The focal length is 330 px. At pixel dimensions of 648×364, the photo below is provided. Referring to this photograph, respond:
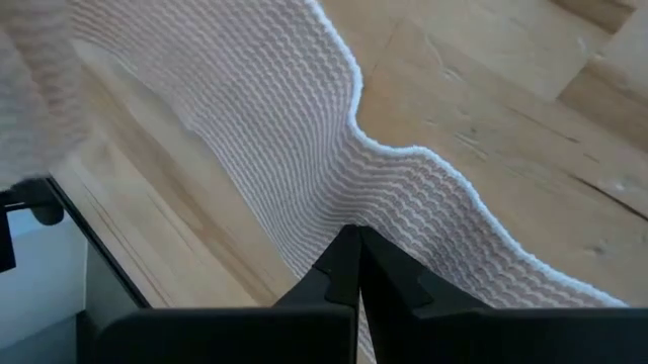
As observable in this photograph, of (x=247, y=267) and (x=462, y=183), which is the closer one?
(x=462, y=183)

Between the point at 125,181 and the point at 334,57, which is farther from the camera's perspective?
the point at 125,181

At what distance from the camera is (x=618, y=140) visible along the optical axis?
0.221ft

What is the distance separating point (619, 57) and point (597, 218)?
0.034 m

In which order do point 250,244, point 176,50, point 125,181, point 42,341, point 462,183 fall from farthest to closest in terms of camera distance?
point 42,341 → point 125,181 → point 250,244 → point 176,50 → point 462,183

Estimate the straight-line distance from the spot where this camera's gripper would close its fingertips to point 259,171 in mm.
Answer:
45

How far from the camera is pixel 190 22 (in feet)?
0.382

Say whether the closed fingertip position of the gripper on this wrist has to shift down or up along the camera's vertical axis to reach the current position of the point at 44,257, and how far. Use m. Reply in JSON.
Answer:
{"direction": "down", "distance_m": 0.484}

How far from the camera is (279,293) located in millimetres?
143

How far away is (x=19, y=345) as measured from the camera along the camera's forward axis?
244.9 cm

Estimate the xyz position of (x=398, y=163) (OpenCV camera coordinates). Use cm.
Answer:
(2.0, -0.6, 9.0)

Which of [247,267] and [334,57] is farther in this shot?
[247,267]

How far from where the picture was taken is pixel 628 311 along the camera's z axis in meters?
0.035

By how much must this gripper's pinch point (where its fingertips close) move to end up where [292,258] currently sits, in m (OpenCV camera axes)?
(-0.024, 0.011, 0.020)

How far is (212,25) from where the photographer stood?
4.43 inches

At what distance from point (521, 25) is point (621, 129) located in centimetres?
3.0

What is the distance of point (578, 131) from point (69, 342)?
3.846 m

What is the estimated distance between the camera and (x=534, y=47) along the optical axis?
71 millimetres

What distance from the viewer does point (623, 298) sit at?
0.243 feet

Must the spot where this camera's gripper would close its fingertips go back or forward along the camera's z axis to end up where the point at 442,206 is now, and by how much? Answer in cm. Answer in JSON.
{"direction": "back", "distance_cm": 2.3}

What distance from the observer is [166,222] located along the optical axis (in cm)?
18.1

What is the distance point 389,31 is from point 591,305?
0.274 feet

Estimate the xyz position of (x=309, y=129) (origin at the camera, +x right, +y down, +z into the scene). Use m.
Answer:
(-0.006, -0.017, 0.105)

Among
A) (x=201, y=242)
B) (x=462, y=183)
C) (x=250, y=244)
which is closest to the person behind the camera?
(x=462, y=183)

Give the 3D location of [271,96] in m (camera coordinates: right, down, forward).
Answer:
(-0.019, -0.029, 0.109)

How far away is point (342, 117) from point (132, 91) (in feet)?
0.416

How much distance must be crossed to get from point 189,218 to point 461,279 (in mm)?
132
